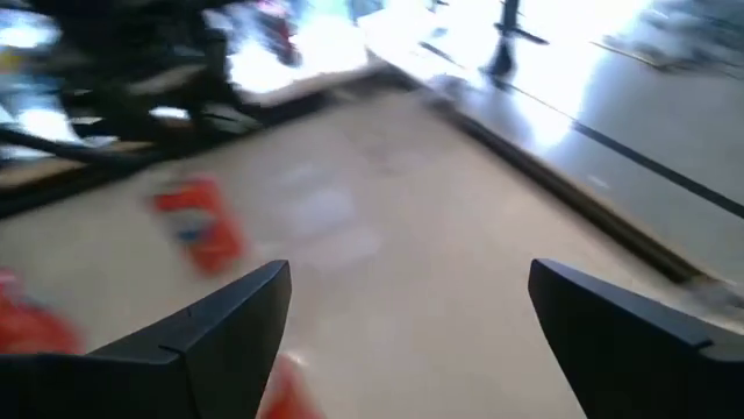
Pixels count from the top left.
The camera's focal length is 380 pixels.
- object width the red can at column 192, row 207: 5.6 cm.
